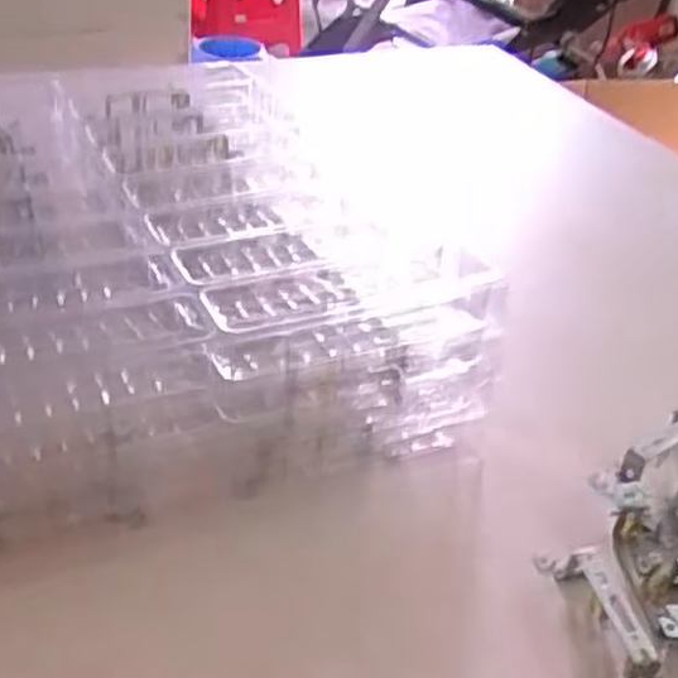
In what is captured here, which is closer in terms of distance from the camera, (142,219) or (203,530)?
(203,530)

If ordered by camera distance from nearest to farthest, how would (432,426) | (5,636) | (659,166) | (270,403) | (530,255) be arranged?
(5,636) < (270,403) < (432,426) < (659,166) < (530,255)

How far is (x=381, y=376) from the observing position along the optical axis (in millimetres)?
548

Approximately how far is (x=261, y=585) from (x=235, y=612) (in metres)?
0.021

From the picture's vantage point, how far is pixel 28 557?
48.1cm

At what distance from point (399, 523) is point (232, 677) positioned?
13.5cm

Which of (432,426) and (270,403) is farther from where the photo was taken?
(432,426)

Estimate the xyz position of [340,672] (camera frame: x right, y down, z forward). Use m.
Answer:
(0.000, 0.159, 0.445)

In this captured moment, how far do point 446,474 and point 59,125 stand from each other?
41.0cm

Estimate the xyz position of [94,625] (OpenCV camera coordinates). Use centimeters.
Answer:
(-12.0, 14.1, 45.3)

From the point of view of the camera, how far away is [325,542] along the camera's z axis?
20.06 inches

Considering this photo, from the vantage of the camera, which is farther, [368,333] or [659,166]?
[659,166]

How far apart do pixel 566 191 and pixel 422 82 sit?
267mm

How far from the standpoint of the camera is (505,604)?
0.494 meters

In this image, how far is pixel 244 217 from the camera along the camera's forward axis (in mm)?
662

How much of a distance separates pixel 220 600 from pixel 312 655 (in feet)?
0.182

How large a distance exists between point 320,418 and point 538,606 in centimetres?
15.5

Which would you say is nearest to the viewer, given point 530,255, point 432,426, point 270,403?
point 270,403

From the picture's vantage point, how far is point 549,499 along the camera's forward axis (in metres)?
0.571

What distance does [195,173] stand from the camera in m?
0.680

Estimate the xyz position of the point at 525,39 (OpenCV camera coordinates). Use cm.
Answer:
(54.5, -87.5, 274.1)

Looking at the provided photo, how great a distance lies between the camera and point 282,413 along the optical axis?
50.2 cm

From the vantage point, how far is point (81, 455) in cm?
46.3
